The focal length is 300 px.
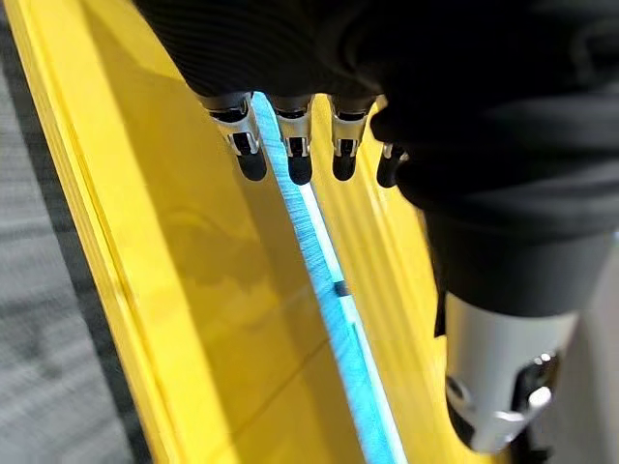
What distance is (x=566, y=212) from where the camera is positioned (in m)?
0.048

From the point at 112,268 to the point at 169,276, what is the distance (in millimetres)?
73

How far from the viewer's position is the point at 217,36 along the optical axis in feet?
0.239

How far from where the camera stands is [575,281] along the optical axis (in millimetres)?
54

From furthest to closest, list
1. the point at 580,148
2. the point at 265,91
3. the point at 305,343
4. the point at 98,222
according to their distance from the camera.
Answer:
the point at 305,343 > the point at 98,222 > the point at 265,91 > the point at 580,148

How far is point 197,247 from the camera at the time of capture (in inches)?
19.88

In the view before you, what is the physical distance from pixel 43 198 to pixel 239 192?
13.37 inches

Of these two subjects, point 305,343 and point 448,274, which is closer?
point 448,274

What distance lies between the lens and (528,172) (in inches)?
1.89

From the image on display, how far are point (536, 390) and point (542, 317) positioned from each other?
20 mm

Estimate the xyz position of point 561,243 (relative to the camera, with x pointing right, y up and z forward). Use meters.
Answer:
(0.041, 0.001, 0.051)

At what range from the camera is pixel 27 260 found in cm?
48.9

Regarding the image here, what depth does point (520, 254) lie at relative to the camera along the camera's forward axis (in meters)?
0.054

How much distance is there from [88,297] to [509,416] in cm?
64.9

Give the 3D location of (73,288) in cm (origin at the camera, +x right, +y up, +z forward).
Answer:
(-41.7, -6.6, 52.6)

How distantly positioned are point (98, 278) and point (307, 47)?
44.0 centimetres

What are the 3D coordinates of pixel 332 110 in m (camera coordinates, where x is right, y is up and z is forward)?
(0.008, 0.069, 0.150)

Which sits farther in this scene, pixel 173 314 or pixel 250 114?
pixel 173 314

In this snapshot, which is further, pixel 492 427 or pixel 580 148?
pixel 492 427

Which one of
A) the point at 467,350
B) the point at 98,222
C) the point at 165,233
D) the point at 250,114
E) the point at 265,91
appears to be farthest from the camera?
the point at 165,233

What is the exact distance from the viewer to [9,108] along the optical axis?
549 millimetres

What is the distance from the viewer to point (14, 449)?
39.7cm

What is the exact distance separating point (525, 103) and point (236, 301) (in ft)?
1.739
